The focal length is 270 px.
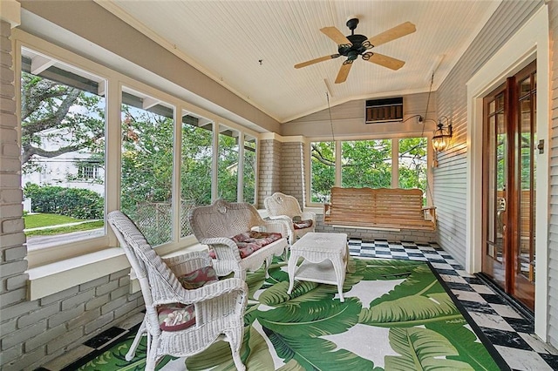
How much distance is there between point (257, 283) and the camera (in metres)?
3.18

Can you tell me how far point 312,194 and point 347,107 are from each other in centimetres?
213

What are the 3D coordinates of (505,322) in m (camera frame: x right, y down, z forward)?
(1.92, 1.16, 2.29)

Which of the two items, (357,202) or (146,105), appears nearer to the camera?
(146,105)

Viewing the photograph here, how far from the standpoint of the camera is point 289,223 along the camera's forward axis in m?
4.24

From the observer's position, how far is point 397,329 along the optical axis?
218cm

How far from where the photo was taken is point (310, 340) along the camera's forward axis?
6.65 feet

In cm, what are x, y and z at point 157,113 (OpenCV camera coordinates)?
(-140, -83, 311)

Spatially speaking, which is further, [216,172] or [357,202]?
[357,202]

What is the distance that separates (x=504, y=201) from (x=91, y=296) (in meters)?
4.01

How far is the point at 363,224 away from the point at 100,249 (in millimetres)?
3820

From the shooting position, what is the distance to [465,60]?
12.3ft

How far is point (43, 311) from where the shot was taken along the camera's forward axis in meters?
1.77

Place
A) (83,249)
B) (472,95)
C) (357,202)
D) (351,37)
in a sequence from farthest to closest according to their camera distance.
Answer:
(357,202) > (472,95) > (351,37) > (83,249)

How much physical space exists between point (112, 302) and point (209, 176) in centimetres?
216

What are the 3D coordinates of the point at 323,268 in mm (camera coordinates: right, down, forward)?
(544, 1008, 3264)

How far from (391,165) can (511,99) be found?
3.09 meters

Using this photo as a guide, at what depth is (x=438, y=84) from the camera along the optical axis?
518 cm

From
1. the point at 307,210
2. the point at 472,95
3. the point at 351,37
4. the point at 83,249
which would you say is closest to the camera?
the point at 83,249

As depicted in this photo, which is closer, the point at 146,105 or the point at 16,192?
the point at 16,192

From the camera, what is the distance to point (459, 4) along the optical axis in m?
2.90

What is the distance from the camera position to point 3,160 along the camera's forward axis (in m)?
1.57

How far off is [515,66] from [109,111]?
12.3ft
